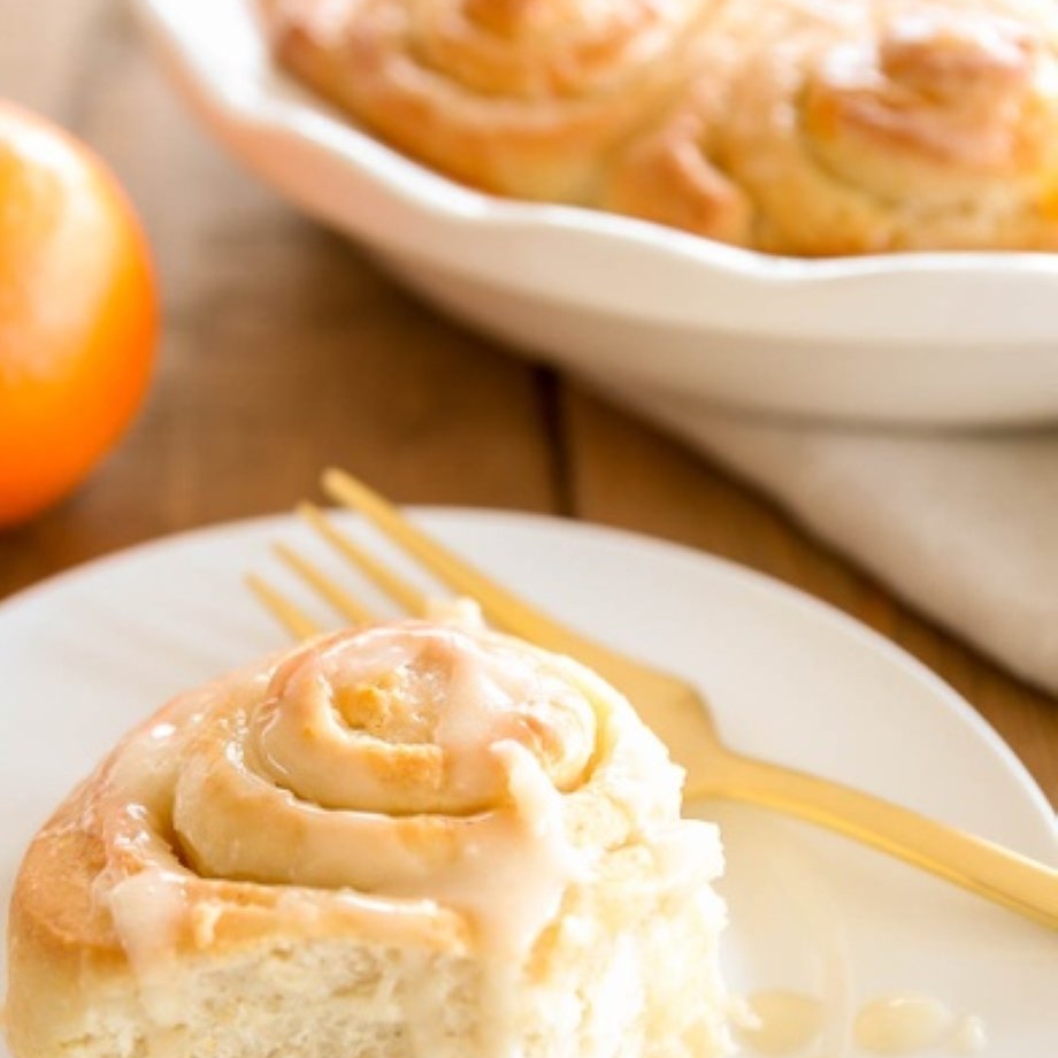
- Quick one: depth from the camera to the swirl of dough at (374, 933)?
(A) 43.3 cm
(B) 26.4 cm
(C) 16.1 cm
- (A) 43.3 cm
